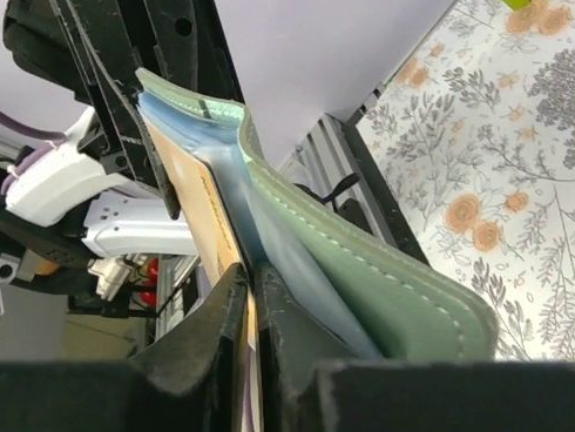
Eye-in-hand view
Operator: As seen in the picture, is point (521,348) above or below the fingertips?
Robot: Point (521,348) appears below the fingertips in the picture.
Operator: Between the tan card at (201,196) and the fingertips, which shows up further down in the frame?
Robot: The fingertips are further down in the frame.
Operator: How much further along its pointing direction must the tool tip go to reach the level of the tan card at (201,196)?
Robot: The tan card at (201,196) is 15 mm ahead.
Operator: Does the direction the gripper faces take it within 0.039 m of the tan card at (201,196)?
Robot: yes
